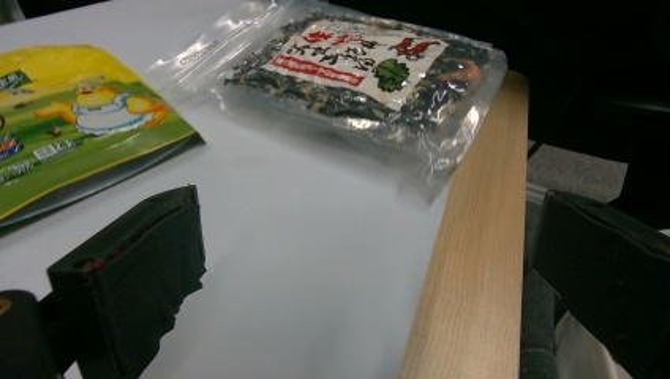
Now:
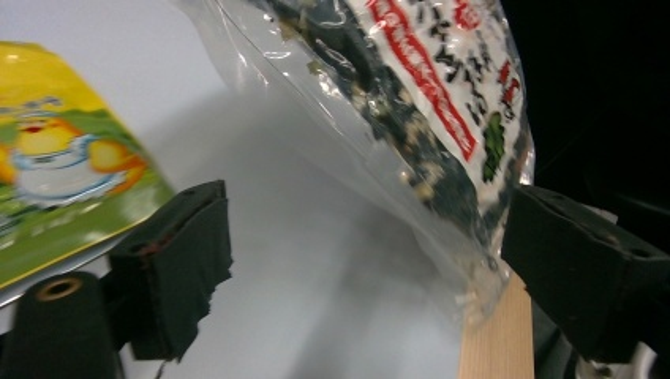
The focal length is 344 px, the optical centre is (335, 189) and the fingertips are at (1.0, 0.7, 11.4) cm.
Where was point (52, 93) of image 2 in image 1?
[100, 72]
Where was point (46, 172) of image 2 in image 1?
[96, 116]
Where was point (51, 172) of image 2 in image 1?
[99, 115]
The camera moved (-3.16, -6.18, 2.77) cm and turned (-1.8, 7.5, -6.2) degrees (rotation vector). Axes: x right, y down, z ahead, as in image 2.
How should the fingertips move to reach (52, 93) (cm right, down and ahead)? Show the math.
In image 1: (100, 72)
Lens distortion: small
With the camera's turn undone = (100, 72) rotated by (1.8, -7.5, 6.2) degrees = (40, 16)
Parallax in y = 16 - 93 = -77 px
Pixels from centre = 16 - 189 = -173 px
Depth = (focal length × move down - pixels from centre × move ahead) / parallax = (344 × (-6.18) - (-173) × 2.77) / (-77) = (-2125.92 - (-479.21)) / (-77) = -1646.71 / (-77) = 21.4 cm
Right of the camera ≈ -17.8 cm
Down from the camera ≈ -6.0 cm
From the fingertips = (right, down, depth) - fingertips = (-17.8, -6.0, 21.4) - (1.0, 0.7, 11.4) = (-18.8, -6.7, 10.0) cm
Would the fingertips close on that exact spot? no
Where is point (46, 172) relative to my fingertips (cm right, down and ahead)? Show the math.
In image 1: (96, 116)
Lens distortion: small
With the camera's turn undone = (96, 116) rotated by (1.8, -7.5, 6.2) degrees = (31, 65)
Parallax in y = 65 - 172 = -107 px
Pixels from centre = 65 - 189 = -124 px
Depth = (focal length × move down - pixels from centre × move ahead) / parallax = (344 × (-6.18) - (-124) × 2.77) / (-107) = (-2125.92 - (-343.48)) / (-107) = -1782.44 / (-107) = 16.7 cm
Right of the camera ≈ -14.2 cm
Down from the camera ≈ -0.8 cm
From the fingertips = (right, down, depth) - fingertips = (-14.2, -0.8, 16.7) - (1.0, 0.7, 11.4) = (-15.2, -1.5, 5.3) cm
Would the fingertips close on that exact spot? no
